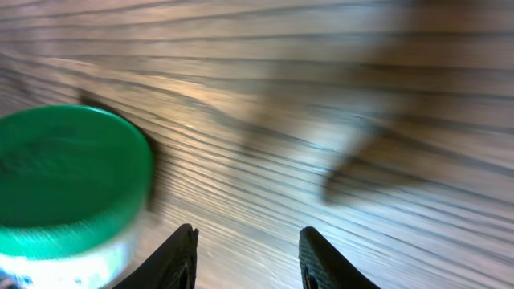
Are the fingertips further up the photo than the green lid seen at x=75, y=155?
Nope.
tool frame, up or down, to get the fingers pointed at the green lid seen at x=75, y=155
Shift up.
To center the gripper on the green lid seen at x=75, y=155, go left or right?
It's left for the green lid seen at x=75, y=155.
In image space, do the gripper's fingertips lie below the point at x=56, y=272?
Nope.
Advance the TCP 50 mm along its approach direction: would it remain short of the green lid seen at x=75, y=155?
Nope.
